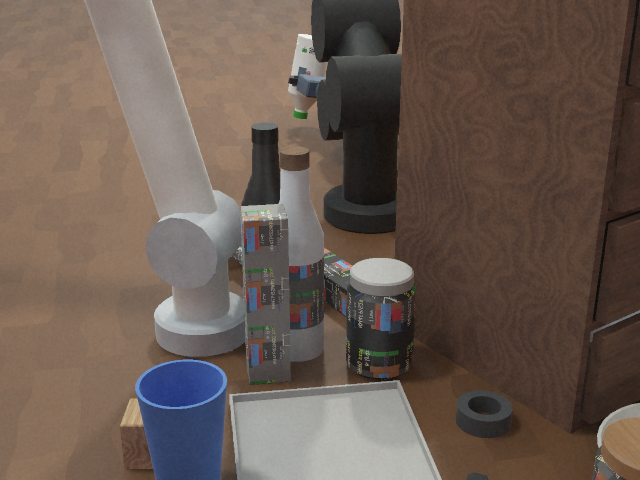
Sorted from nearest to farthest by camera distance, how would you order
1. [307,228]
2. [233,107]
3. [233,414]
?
1. [233,414]
2. [307,228]
3. [233,107]

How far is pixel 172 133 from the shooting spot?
89.0 cm

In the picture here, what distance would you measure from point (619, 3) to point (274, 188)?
0.43 metres

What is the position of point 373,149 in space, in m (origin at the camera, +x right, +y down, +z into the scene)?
(0.077, -0.131, 1.256)

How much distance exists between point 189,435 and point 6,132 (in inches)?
49.70

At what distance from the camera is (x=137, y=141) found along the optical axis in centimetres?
89.8

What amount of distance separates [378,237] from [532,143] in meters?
0.50

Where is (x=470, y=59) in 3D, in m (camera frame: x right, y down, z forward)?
(0.142, -0.171, 0.823)

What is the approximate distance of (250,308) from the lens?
0.87 m

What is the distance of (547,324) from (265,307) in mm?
275

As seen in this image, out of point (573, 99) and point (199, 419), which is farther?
point (573, 99)

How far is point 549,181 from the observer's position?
778mm

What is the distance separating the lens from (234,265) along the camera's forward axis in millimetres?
1167

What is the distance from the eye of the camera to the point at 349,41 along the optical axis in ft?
4.16

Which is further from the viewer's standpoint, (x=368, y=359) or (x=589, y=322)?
(x=368, y=359)

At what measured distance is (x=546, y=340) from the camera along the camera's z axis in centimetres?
82.6

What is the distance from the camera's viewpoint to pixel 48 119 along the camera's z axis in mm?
1861

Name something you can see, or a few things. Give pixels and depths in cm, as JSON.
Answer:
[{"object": "box", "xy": [266, 292], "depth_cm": 86.8}]
